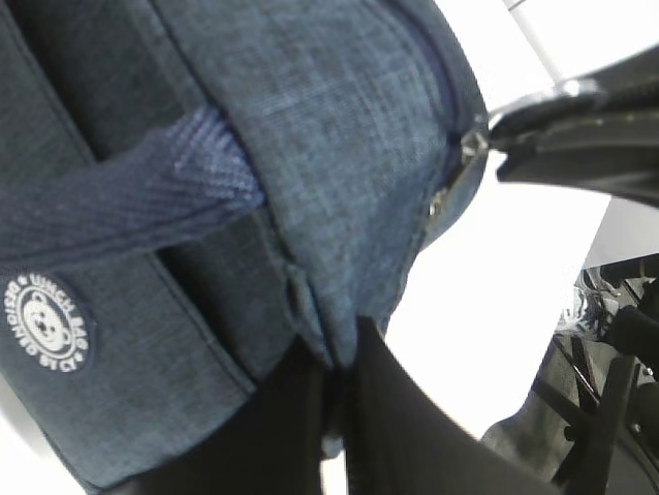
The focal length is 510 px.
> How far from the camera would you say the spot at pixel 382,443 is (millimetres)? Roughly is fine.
70
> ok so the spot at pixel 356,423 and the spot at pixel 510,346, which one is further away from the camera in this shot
spot at pixel 510,346
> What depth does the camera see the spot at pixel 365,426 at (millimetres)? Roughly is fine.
77
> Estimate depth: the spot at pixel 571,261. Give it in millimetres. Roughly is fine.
516
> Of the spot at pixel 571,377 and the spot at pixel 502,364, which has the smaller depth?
spot at pixel 502,364
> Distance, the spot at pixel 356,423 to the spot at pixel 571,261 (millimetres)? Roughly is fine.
492
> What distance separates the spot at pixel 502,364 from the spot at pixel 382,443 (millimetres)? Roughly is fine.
379
